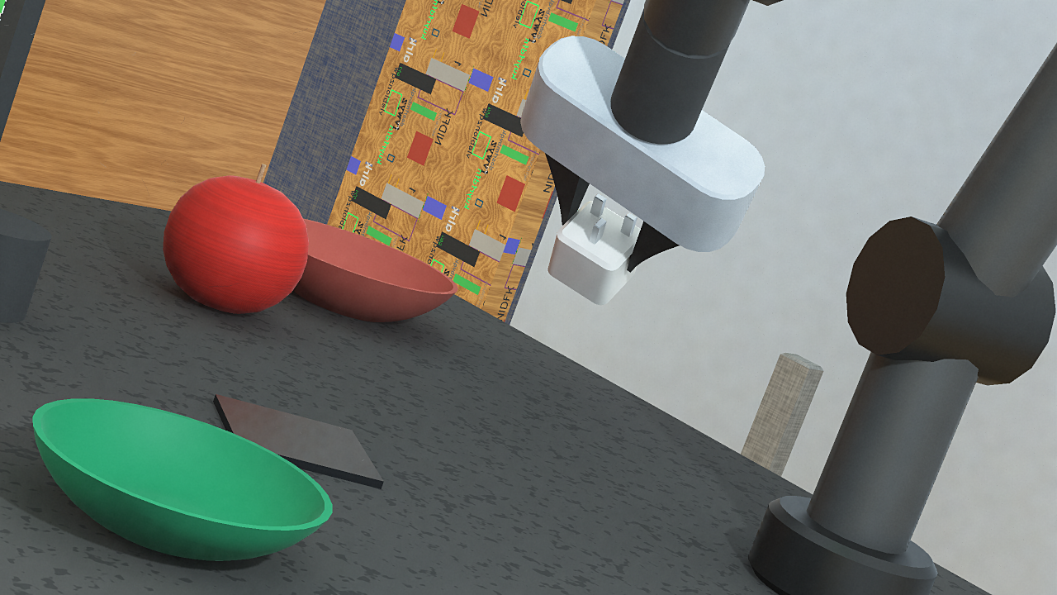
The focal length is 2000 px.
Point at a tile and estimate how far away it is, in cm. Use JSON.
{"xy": [300, 440], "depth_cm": 87.2}
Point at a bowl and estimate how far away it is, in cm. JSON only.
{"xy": [177, 479], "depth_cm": 75.1}
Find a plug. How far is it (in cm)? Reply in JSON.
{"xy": [594, 251], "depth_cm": 117.3}
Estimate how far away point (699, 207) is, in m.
1.084
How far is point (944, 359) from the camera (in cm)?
90.6
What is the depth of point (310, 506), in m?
0.731
